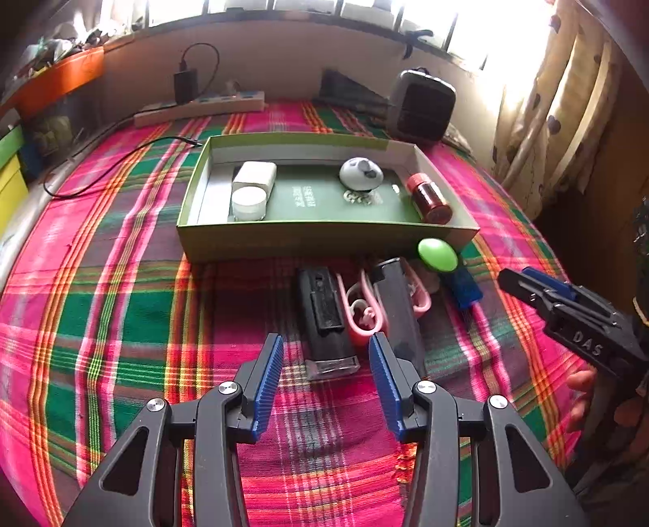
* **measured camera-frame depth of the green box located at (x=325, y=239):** 0.166 metres
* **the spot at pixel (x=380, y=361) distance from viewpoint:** 0.095 metres
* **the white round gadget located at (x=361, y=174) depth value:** 0.229 metres
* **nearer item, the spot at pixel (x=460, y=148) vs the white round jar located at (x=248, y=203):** the white round jar located at (x=248, y=203)
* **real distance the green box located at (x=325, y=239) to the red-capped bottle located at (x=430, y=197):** 0.122 metres
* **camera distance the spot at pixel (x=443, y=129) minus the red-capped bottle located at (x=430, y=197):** 0.141 metres
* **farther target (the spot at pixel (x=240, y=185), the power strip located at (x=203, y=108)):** the power strip located at (x=203, y=108)
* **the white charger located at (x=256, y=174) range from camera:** 0.198 metres
